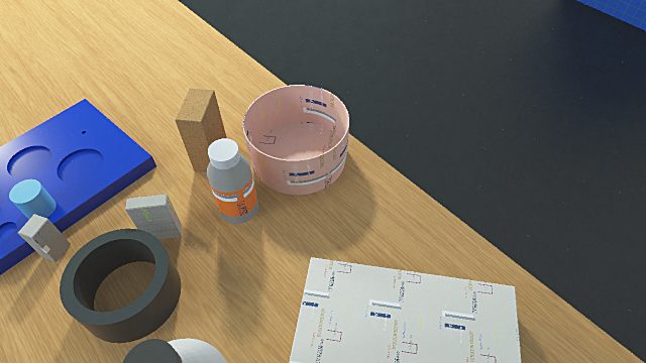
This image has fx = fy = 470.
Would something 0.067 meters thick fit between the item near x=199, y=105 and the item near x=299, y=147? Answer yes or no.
no
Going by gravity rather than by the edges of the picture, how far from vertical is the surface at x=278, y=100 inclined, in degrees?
1
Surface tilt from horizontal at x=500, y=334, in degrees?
0
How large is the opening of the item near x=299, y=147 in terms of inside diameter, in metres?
0.120
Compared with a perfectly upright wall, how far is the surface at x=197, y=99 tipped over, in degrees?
90
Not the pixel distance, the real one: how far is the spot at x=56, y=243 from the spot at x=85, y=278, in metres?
0.068
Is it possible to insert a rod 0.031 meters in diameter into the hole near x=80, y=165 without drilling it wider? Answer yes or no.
yes
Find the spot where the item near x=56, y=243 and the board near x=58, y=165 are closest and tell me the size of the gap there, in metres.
0.005
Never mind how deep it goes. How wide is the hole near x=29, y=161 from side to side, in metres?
0.051
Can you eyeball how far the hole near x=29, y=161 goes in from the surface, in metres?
0.004
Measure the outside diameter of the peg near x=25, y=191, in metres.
0.032
